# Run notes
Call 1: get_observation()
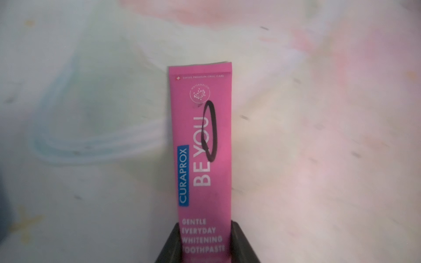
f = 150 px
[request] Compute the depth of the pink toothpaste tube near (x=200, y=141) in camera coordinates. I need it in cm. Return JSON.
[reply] {"estimate_cm": 9.0}
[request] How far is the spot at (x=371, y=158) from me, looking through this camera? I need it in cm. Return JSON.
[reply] {"estimate_cm": 10.5}
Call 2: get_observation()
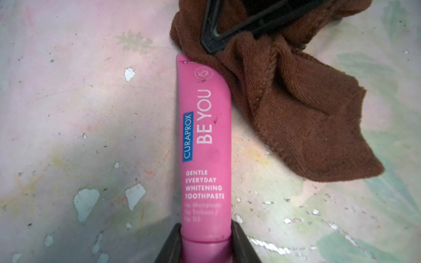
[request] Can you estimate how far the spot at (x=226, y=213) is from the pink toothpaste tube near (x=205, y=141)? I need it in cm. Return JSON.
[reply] {"estimate_cm": 4.3}
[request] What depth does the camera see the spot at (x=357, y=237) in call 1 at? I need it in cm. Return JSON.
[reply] {"estimate_cm": 9.9}
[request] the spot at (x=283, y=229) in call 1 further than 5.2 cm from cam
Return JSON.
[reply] {"estimate": true}
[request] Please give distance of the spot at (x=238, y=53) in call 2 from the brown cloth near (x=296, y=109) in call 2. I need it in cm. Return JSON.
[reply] {"estimate_cm": 5.5}
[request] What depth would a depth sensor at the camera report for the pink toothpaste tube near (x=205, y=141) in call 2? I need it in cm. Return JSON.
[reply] {"estimate_cm": 9.5}
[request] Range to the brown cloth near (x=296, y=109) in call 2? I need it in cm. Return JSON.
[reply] {"estimate_cm": 10.6}
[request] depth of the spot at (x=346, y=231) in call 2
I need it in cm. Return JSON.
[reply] {"estimate_cm": 9.4}
